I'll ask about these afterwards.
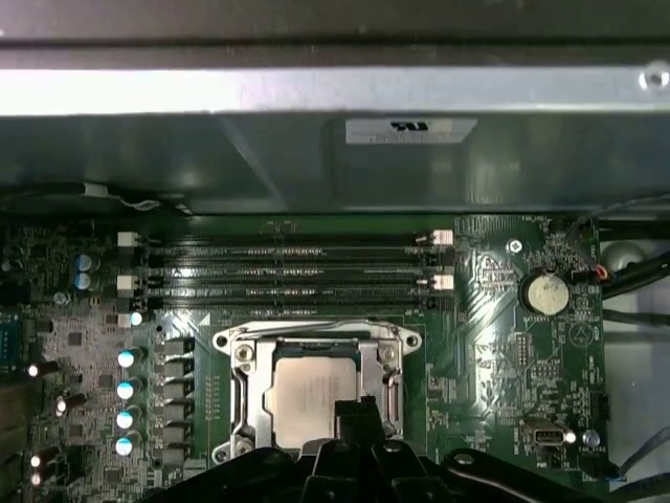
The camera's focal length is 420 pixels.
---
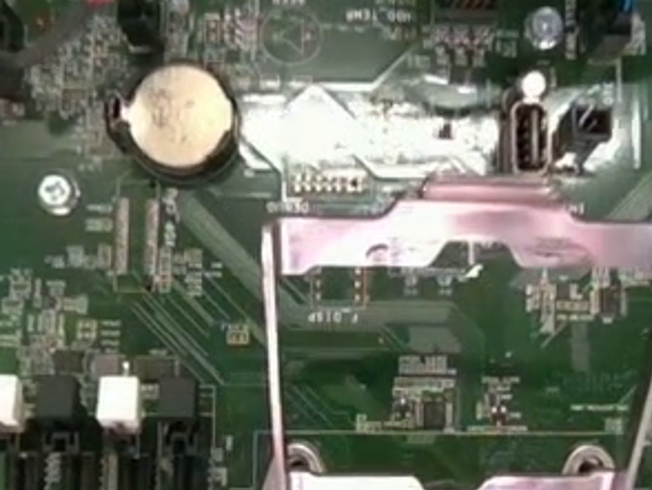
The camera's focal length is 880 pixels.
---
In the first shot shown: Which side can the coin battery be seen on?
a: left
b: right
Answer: b
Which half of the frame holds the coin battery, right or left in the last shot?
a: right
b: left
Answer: b
